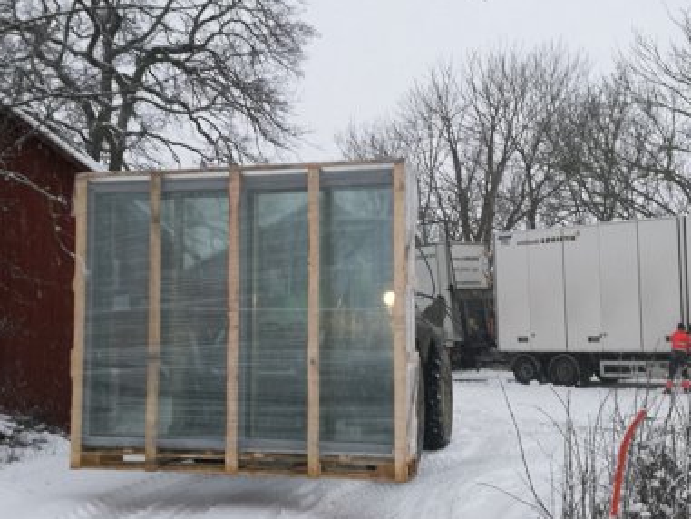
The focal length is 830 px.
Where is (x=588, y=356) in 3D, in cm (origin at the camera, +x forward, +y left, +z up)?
(1912, -549, -222)

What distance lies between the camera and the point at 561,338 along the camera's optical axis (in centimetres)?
1909

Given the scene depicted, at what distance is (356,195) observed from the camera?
21.2ft

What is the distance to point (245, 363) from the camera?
254 inches

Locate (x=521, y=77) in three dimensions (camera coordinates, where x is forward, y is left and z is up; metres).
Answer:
(37.46, -7.71, 8.01)

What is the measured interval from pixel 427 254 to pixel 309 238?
1625cm

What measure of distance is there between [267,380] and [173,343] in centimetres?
84

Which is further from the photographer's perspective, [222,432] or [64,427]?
[64,427]

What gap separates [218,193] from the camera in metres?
6.70

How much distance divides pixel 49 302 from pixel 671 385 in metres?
9.14

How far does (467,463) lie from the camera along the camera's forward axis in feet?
28.0

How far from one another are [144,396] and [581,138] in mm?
26014

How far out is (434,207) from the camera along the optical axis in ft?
124

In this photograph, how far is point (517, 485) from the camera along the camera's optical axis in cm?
686

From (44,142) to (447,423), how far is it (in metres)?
7.15

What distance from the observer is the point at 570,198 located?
3255cm

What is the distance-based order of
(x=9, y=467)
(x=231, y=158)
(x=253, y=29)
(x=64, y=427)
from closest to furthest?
(x=9, y=467), (x=64, y=427), (x=231, y=158), (x=253, y=29)

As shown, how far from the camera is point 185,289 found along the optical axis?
21.7 feet

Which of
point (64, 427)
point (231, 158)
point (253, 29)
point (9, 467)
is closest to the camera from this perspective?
point (9, 467)

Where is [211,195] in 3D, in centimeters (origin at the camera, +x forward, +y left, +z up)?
(671, 110, 52)

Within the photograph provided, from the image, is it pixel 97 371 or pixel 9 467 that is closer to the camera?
pixel 97 371

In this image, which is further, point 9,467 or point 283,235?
point 9,467

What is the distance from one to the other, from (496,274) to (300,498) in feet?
45.5
